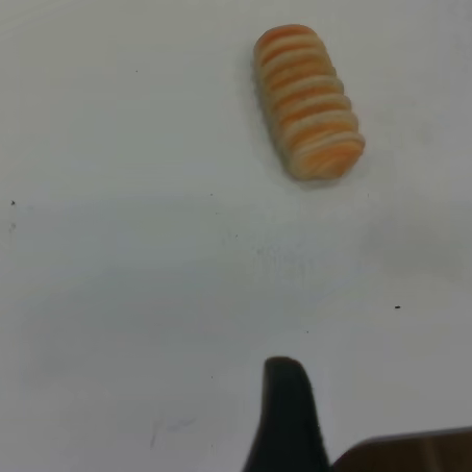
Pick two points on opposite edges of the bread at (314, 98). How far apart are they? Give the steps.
Real size ≈ 6.3 cm
Edge pixels: (267, 118), (343, 87)
Apparent size = √((343 - 267)² + (118 - 87)²) = 82 px
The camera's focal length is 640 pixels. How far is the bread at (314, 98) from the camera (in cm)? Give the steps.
Depth = focal length × real size / apparent size = 640 × 6.3 / 82 = 49.2 cm
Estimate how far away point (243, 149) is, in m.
0.521
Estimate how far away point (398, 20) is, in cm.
59.1
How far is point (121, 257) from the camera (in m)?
0.471
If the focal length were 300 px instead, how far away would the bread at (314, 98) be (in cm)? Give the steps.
Depth = focal length × real size / apparent size = 300 × 6.3 / 82 = 23.0 cm
